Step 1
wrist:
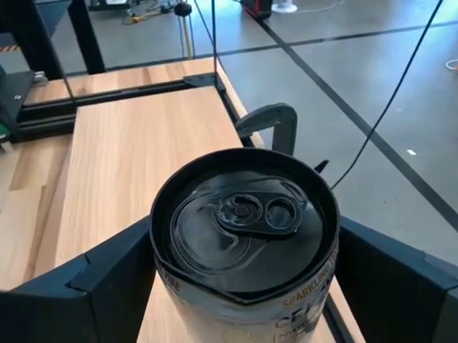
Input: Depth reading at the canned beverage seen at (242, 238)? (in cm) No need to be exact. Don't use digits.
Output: nine centimetres
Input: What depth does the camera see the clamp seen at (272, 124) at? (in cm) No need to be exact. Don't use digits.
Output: forty-two centimetres
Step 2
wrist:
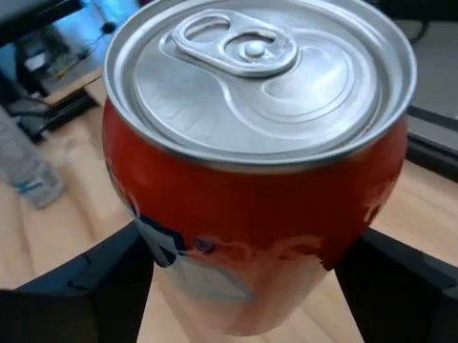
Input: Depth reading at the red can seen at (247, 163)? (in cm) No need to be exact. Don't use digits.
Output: five centimetres
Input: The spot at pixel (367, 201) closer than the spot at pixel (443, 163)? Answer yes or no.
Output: yes
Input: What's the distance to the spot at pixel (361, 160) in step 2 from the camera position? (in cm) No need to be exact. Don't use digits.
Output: five centimetres
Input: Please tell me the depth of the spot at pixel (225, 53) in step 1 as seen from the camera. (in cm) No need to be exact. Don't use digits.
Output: two hundred sixty-one centimetres
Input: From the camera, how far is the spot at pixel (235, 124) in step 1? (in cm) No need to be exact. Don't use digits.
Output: forty centimetres
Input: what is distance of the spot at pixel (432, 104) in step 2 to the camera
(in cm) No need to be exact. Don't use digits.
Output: one hundred fifty-seven centimetres
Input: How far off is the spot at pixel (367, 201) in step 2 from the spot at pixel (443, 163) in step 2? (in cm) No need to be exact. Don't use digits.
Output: thirty-two centimetres
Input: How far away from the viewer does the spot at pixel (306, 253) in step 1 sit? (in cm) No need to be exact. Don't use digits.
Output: eight centimetres
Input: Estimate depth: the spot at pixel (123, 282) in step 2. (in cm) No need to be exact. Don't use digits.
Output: seven centimetres
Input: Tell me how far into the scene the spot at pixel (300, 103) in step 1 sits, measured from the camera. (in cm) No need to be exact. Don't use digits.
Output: two hundred five centimetres
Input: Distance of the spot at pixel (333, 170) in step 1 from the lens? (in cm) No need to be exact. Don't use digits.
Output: one hundred fifty-nine centimetres
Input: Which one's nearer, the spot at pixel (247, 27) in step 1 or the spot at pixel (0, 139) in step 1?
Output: the spot at pixel (0, 139) in step 1
